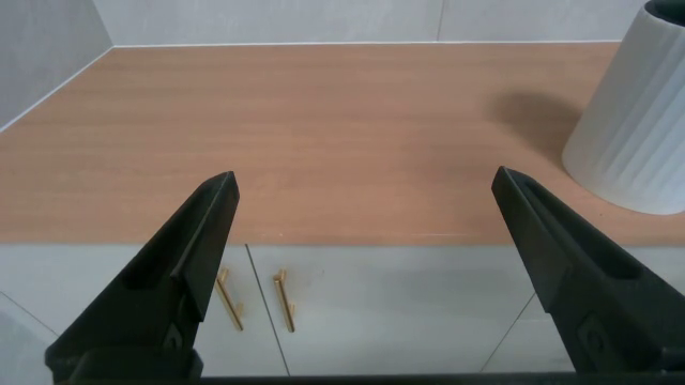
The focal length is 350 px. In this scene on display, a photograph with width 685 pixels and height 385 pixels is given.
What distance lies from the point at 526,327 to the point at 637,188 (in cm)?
32.7

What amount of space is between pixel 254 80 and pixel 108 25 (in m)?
0.440

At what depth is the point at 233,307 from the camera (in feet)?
1.706

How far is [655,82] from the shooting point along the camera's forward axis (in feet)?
1.154

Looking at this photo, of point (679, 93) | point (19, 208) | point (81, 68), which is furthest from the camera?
point (81, 68)

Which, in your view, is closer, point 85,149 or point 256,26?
point 85,149

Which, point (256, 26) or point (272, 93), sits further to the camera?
point (256, 26)

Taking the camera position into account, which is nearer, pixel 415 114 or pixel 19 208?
pixel 19 208

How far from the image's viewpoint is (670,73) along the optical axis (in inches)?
13.37

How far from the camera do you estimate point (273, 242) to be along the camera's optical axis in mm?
401

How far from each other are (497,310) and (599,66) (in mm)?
586

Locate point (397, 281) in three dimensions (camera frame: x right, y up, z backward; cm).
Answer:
(7.5, -11.8, -48.0)

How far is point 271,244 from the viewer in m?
0.402

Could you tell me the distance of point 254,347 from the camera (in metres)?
0.682

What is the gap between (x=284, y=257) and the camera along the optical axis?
42.6 cm

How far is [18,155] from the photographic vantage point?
0.520 meters

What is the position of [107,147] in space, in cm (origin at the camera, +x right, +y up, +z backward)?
(-36.9, 7.8, -53.2)

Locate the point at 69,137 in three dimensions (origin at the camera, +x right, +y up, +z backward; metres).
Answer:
(-0.448, 0.097, -0.552)

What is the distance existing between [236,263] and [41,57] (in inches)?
23.89

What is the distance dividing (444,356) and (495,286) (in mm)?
317

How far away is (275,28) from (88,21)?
0.418m

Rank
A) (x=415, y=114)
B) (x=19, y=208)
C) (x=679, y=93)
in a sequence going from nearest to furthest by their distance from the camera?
(x=679, y=93)
(x=19, y=208)
(x=415, y=114)

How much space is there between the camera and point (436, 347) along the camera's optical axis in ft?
2.255
